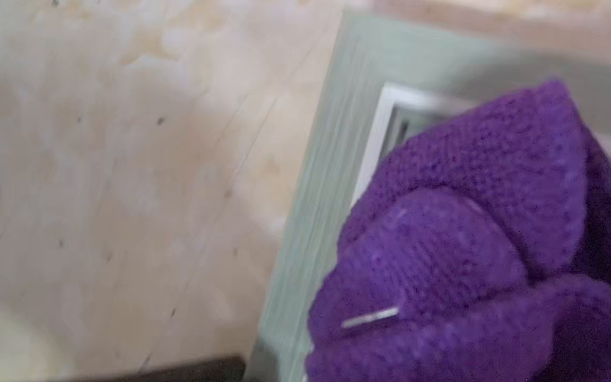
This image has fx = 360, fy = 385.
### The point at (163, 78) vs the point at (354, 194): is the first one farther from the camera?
yes

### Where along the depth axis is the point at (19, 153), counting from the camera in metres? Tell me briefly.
It's about 0.191 m away.

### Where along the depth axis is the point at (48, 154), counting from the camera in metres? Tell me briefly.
0.183 m, roughly.

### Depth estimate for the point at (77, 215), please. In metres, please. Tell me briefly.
Somewhere near 0.174 m.

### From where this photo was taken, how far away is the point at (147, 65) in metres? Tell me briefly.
About 0.164 m.

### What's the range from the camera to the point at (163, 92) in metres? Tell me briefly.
Around 0.159 m.

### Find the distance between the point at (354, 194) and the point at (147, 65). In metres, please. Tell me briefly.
Approximately 0.103 m.

